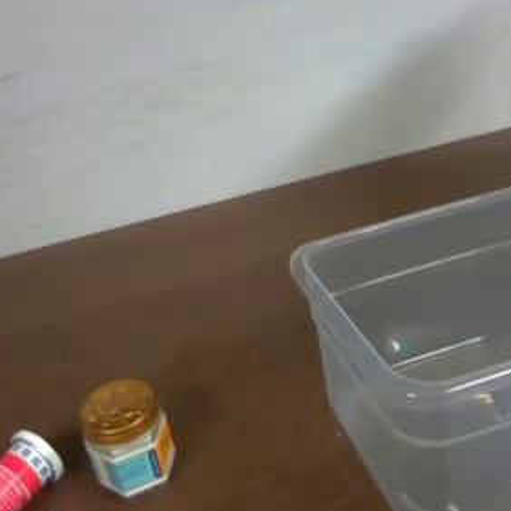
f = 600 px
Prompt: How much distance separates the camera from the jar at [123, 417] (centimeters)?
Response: Roughly 29.5 centimeters.

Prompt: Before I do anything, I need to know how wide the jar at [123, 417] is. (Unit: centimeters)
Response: Probably around 4.1 centimeters.

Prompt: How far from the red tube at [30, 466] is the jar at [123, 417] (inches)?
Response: roughly 2.4 inches

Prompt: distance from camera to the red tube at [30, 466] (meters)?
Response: The depth is 0.308 meters.

